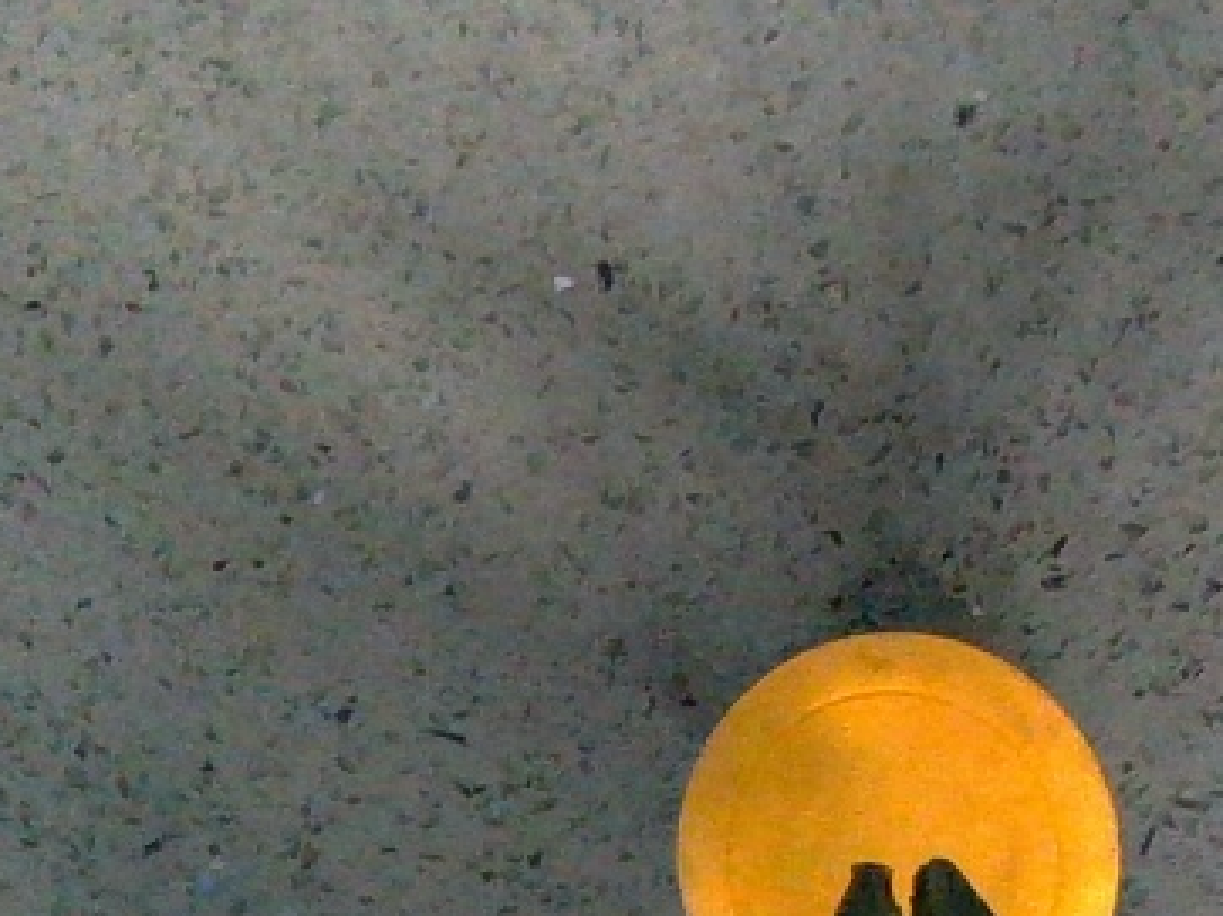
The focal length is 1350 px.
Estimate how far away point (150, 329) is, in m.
0.199
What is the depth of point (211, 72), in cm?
20.1
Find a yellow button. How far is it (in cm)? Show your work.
Location: (900, 752)
Endpoints: (679, 848), (1109, 799)
Span in the image = √((1109 − 679)² + (848 − 799)²) = 433 px
True span ≈ 3.6 cm
Depth = focal length × true span ÷ span in the image = 1350 × 3.6 ÷ 433 = 11.2 cm
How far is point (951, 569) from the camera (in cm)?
18.3
